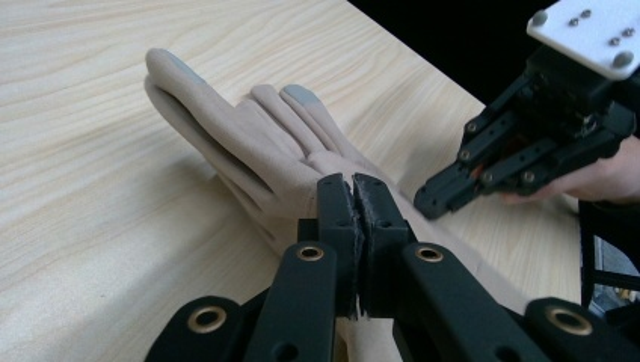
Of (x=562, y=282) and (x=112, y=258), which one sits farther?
(x=562, y=282)

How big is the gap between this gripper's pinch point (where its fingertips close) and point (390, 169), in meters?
0.155

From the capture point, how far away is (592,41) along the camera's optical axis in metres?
0.163

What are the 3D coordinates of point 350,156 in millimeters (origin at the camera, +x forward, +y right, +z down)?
(230, 22, -18)

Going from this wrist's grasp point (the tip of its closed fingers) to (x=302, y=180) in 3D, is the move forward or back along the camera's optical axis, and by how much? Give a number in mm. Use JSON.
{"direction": "forward", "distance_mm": 24}

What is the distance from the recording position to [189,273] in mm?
155

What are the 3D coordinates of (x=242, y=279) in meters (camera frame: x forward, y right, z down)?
(0.164, -0.039, 0.049)

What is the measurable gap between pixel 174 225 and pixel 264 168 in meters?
0.061

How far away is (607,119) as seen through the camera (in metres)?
0.188

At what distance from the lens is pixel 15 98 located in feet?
0.559

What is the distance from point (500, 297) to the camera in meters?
0.224

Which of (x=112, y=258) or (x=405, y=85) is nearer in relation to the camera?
(x=112, y=258)

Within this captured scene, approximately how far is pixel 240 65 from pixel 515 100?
203 mm

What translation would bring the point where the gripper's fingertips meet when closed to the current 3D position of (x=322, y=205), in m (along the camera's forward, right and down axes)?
(-0.024, -0.009, -0.001)

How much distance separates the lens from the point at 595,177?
217 mm

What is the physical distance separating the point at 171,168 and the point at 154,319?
81 mm

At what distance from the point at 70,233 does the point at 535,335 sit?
0.173m

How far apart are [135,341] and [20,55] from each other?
6.96 inches

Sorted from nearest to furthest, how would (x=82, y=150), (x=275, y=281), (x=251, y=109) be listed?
(x=275, y=281) → (x=82, y=150) → (x=251, y=109)

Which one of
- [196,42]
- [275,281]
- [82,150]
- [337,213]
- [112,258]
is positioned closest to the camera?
[275,281]

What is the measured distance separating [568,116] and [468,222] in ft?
0.328

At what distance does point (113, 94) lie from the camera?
0.645ft

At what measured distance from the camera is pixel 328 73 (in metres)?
0.308

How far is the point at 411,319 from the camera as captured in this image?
2.76 inches

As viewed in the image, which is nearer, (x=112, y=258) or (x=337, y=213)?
(x=337, y=213)

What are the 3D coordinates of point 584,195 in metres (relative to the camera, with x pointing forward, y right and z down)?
(0.243, 0.198, 0.011)

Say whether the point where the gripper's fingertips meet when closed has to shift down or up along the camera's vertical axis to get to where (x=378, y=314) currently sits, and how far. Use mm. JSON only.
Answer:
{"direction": "down", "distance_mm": 26}
